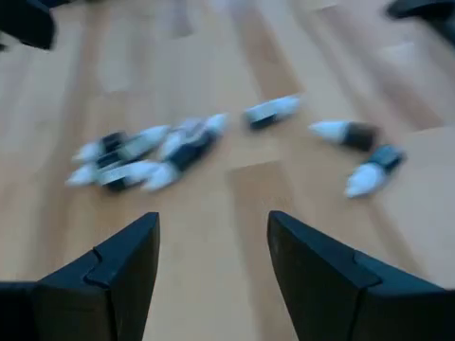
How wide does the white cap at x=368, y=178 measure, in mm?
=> The white cap at x=368, y=178 is roughly 17 millimeters across.
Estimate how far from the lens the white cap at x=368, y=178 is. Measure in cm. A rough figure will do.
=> In camera coordinates, the white cap at x=368, y=178 has a depth of 21 centimeters.
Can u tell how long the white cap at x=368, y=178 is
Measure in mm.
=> Along its longest axis, the white cap at x=368, y=178 measures 30 millimeters.
